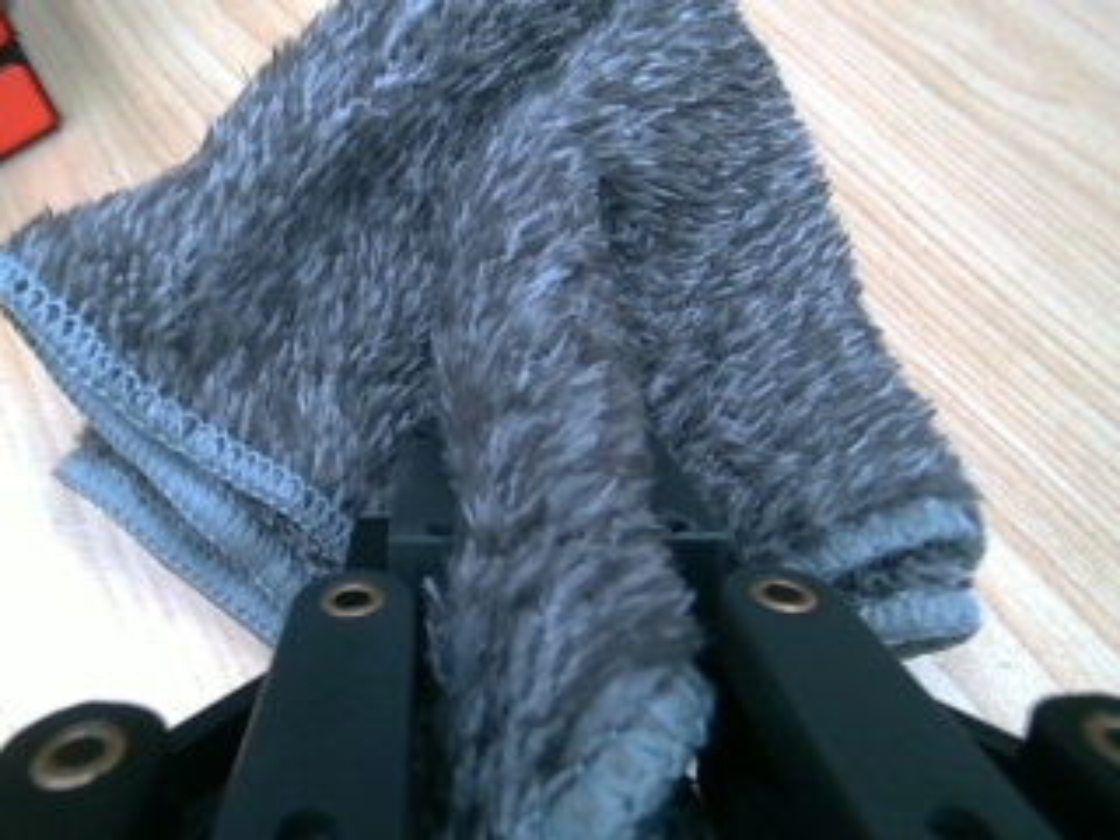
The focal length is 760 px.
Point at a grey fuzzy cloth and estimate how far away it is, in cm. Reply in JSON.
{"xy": [491, 232], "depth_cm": 8.9}
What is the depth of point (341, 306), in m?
0.096
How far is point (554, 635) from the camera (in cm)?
6.7
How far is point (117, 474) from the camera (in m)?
0.104
